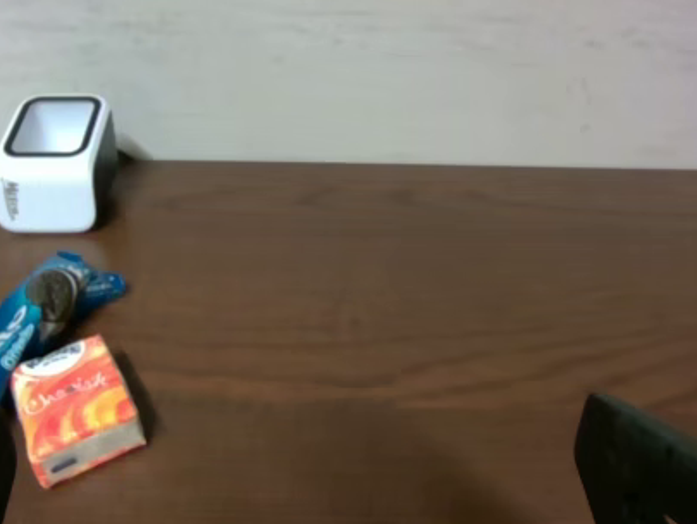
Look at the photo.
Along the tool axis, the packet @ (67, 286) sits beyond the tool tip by 24 cm.
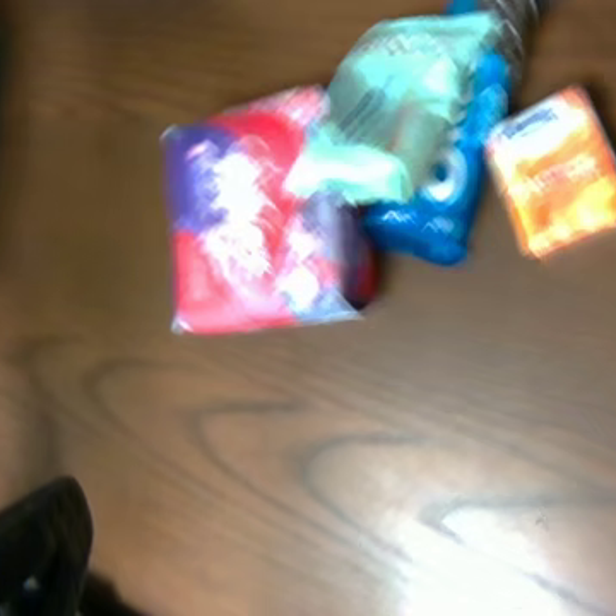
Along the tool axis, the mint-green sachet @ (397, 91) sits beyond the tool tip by 24 cm.
